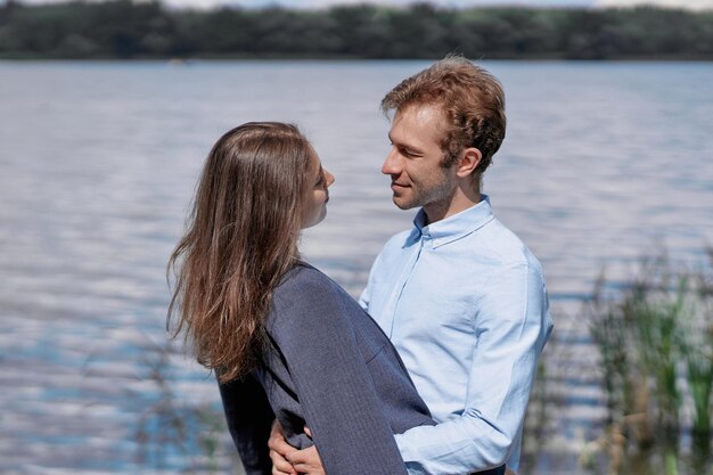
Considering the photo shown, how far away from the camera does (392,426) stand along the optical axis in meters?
2.17

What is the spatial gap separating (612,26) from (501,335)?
18.9 m

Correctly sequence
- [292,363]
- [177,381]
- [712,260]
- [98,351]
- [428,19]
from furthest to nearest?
1. [428,19]
2. [98,351]
3. [177,381]
4. [712,260]
5. [292,363]

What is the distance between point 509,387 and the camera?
85.7 inches

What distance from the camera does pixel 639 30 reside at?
1805 centimetres

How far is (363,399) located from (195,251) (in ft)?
1.44

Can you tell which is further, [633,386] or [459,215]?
[633,386]

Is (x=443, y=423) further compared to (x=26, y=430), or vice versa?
(x=26, y=430)

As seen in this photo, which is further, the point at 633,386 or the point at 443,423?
the point at 633,386

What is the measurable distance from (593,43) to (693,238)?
6.43 metres

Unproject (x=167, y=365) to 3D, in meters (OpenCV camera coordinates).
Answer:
(-1.11, 0.75, 6.89)

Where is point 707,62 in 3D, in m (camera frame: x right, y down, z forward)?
(6.38, -3.19, 21.17)

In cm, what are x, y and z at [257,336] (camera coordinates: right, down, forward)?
(-18, 18, 214)

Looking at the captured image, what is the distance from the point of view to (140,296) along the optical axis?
554 inches

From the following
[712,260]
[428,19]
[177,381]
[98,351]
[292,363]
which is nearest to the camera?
[292,363]

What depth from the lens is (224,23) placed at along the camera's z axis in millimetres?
28344

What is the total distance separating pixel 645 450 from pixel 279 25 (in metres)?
22.8

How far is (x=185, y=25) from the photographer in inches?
1104

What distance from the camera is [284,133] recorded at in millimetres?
2164

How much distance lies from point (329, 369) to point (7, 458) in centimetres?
691

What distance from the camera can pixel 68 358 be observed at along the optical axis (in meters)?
11.2

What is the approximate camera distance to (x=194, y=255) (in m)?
2.21

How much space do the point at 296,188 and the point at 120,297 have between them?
1247cm
